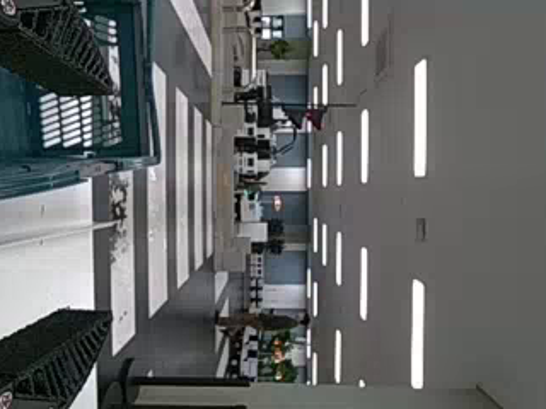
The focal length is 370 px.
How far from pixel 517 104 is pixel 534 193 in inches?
24.65

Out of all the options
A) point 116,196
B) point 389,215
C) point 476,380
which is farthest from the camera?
point 389,215

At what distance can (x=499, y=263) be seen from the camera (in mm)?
2777

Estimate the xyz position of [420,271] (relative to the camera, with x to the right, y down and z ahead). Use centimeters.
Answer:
(161.3, 74.1, 415.4)

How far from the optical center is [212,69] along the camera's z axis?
20.969 feet

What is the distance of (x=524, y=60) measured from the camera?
8.254 feet

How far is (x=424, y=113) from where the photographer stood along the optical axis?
409.3 centimetres

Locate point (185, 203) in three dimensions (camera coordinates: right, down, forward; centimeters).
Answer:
(-106.4, -1.1, 442.4)

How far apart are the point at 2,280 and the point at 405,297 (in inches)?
186.43

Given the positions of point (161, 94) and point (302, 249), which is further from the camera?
point (302, 249)

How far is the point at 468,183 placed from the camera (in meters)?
3.20

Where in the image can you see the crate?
[16,174]

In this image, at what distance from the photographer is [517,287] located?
101.14 inches

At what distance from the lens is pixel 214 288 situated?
21.701ft

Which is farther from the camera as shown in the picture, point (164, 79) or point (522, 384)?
point (164, 79)

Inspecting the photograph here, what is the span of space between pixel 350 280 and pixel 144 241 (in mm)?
5478

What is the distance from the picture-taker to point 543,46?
234.5 cm

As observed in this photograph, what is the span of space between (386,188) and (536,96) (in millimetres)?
3011
